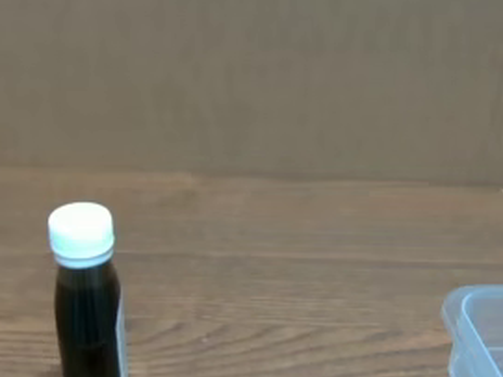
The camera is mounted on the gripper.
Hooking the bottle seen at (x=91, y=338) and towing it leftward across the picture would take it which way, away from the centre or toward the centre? Away from the centre.
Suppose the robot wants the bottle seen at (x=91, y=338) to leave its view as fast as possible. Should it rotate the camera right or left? Right.
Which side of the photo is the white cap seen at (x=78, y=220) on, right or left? Left.
